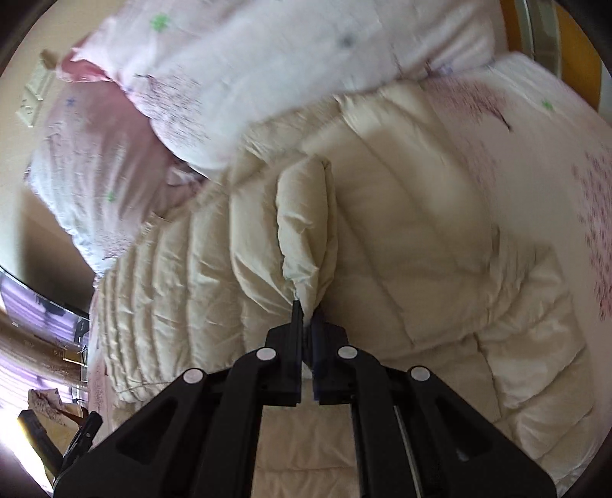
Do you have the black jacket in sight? No.
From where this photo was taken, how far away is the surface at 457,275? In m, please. 0.104 metres.
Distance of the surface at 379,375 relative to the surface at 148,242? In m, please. 0.226 metres.
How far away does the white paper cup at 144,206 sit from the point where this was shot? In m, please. I don't see any white paper cup in this image.
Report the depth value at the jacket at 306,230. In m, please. 0.117 metres.
